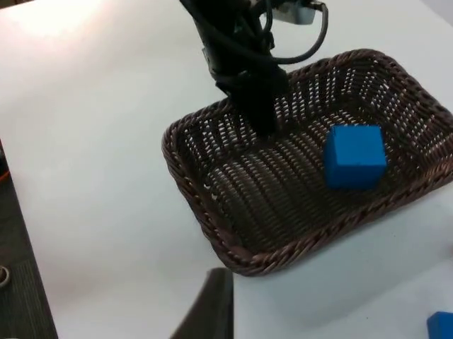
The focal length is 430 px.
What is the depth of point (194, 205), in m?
0.428
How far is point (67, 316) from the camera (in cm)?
43.0
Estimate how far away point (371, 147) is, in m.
0.474
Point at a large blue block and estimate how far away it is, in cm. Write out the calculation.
Position in the image: (355, 157)
Opposite edges: (323, 157), (386, 157)
Size in the image = 386 - 323 = 63 px
Physical size ~ 7.1 cm
Distance from the camera = focal length * physical size / size in the image = 430 * 7.1 / 63 = 48.5 cm
